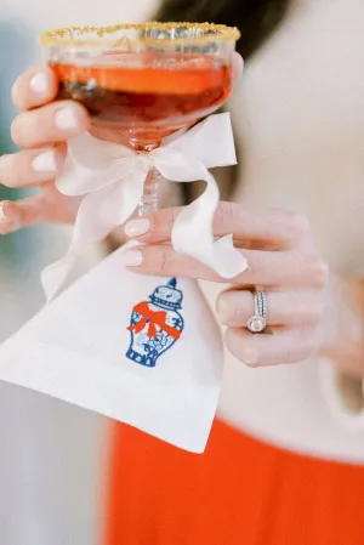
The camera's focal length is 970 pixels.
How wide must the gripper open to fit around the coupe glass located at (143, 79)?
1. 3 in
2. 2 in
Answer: 1.
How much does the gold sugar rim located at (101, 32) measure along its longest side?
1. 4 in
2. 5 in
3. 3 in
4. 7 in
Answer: 1.
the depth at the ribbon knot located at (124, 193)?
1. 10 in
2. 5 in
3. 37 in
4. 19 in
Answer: 4.
